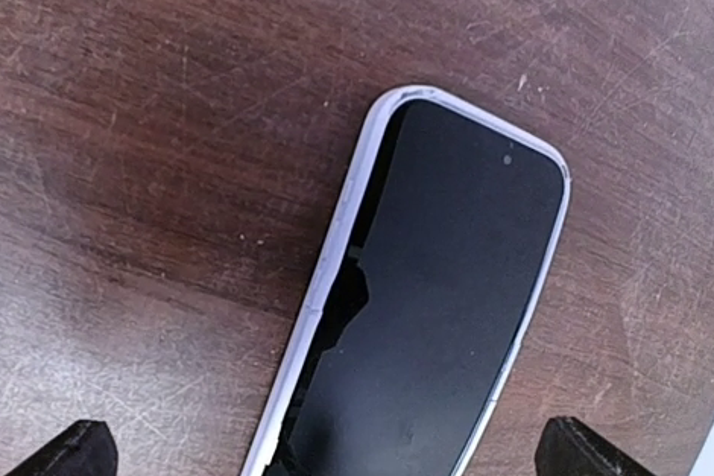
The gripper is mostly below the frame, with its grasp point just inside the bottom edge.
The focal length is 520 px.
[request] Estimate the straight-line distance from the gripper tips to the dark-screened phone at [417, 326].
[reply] 6.3 centimetres
